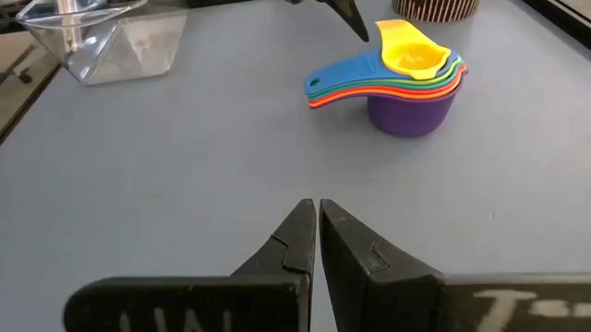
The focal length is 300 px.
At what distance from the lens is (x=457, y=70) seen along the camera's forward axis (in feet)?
0.816

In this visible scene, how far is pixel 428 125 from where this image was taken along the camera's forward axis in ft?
0.908

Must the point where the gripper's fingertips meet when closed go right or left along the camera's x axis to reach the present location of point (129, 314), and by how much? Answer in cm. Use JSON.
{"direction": "left", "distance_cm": 3.0}

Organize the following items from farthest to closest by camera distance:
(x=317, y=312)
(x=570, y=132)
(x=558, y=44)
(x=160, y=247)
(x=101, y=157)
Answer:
(x=558, y=44)
(x=101, y=157)
(x=570, y=132)
(x=160, y=247)
(x=317, y=312)

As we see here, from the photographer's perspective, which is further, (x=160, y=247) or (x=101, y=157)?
(x=101, y=157)

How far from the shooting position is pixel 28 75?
435mm

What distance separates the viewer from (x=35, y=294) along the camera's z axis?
0.748 feet

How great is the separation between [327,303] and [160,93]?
1.057ft

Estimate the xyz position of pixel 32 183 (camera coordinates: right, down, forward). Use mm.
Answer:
(-261, 15, 305)

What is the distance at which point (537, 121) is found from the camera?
0.285 meters

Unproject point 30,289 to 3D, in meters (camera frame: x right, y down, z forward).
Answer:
(-0.200, 0.093, 0.231)

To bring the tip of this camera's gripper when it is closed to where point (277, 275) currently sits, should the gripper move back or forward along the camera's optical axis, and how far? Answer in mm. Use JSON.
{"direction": "back", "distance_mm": 49}

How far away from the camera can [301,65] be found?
392 mm

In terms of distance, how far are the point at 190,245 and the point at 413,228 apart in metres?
0.172

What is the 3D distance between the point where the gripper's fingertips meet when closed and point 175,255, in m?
0.169

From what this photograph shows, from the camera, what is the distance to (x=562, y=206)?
0.226m

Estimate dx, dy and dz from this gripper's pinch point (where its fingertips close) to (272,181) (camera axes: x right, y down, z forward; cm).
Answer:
(-2.7, -0.7, 16.4)

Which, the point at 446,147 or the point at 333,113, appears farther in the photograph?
the point at 333,113

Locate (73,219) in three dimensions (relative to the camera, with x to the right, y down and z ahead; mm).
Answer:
(-195, 46, 270)

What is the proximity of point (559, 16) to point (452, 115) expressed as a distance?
25.7cm

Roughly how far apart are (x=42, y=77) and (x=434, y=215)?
0.526 m

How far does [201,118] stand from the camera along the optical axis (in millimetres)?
343

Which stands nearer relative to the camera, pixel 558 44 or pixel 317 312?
pixel 317 312

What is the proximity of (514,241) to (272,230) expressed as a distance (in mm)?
174

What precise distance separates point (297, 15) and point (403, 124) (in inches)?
12.49

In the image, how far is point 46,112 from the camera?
1.260 feet

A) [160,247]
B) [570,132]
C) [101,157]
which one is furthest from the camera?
[101,157]
